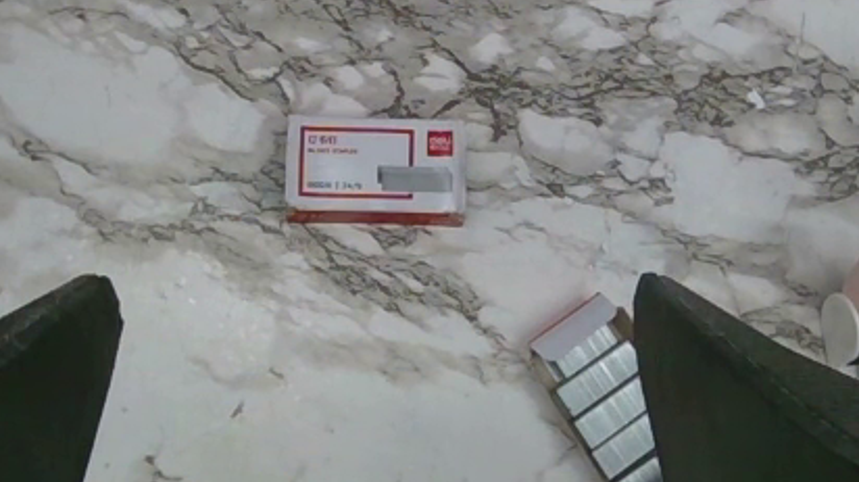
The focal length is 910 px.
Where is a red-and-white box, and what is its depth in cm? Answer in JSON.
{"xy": [374, 170], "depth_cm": 34.0}
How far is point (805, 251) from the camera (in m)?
0.36
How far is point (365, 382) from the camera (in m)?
0.34
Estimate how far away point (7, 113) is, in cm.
34.9
